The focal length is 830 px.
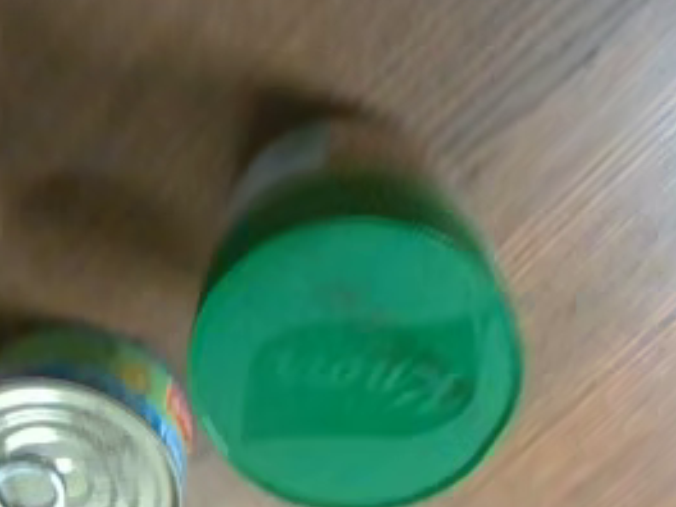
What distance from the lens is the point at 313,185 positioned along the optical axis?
167 millimetres

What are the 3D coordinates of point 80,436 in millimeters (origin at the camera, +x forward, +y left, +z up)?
(232, 71, -50)

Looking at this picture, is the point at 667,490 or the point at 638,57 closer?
the point at 638,57

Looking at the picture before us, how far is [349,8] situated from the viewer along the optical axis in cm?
21.8

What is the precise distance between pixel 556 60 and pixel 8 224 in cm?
16.3

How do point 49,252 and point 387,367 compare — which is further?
point 49,252

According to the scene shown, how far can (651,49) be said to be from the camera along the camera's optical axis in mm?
223

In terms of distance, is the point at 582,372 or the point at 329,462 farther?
the point at 582,372

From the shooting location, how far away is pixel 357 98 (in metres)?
0.23

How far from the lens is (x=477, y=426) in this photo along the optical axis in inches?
6.72

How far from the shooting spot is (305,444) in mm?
172

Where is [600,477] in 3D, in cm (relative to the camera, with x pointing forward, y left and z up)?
(27.8, -8.5, -7.2)

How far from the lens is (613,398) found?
26.6 centimetres

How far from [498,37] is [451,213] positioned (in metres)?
0.07

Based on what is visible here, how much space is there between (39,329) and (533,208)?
15.2 centimetres

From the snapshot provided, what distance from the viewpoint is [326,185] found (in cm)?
16.6

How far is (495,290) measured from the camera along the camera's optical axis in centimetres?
16.0

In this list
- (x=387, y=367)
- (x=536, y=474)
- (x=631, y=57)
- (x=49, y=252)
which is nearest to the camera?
(x=387, y=367)

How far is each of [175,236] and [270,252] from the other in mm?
93

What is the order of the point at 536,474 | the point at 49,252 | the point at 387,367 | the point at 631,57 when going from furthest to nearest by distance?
the point at 536,474 > the point at 49,252 > the point at 631,57 > the point at 387,367

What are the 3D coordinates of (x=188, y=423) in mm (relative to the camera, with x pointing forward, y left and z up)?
(262, 46, -52)
